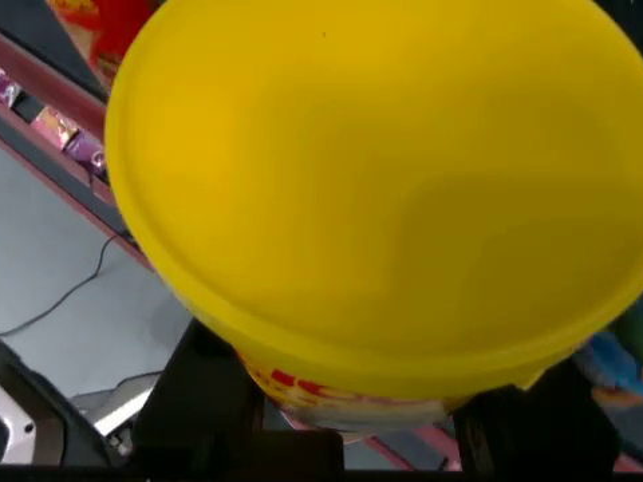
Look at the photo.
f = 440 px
Along the viewing direction, how far away is the spot at (4, 139)?
A) 1.4 m
B) 0.7 m
Answer:
A
Camera distance of the spot at (42, 450)?
A) 0.2 m
B) 0.4 m
Answer:
B
What's the spatial distance between the spot at (3, 409) and the spot at (4, 139)?
A) 0.6 m
B) 0.9 m
C) 0.4 m
D) 1.4 m
Answer:
D
Of the spot at (89, 210) and the spot at (3, 409), which sits deeper in the scene?
A) the spot at (3, 409)
B) the spot at (89, 210)
Answer:
B
Need depth of the spot at (74, 161) from the camera.
A) 0.3 m
B) 0.9 m
C) 0.5 m
D) 1.4 m
Answer:
B
I need to know if the spot at (64, 226) is closer than 0.6 m to the camera.
A) No
B) Yes
Answer:
A
What's the camera depth reading for the spot at (165, 305)?
A) 2.0 m
B) 3.2 m
C) 1.3 m
Answer:
C
